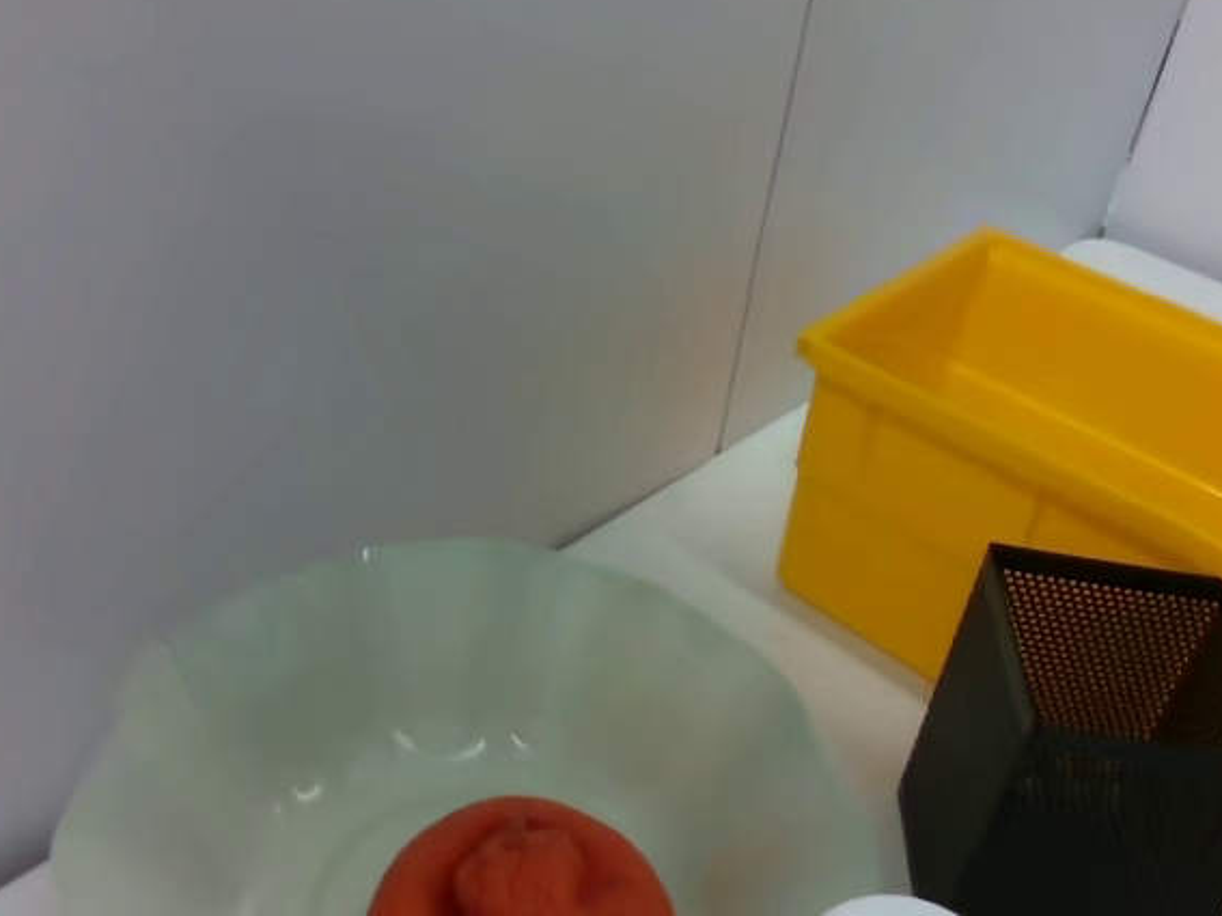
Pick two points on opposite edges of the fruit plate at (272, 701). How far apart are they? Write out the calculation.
Actual size: about 20.2 cm
Edges: (115, 728), (809, 728)
Size in pixels = 809 - 115 = 694 px
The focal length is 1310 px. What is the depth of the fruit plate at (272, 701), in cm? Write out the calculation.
Depth = focal length * actual size / size in pixels = 1310 * 20.2 / 694 = 38.1 cm
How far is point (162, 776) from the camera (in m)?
0.375
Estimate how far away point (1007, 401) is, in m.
0.556
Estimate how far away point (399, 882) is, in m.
0.350
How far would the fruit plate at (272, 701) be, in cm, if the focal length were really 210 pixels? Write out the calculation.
Depth = focal length * actual size / size in pixels = 210 * 20.2 / 694 = 6.1 cm
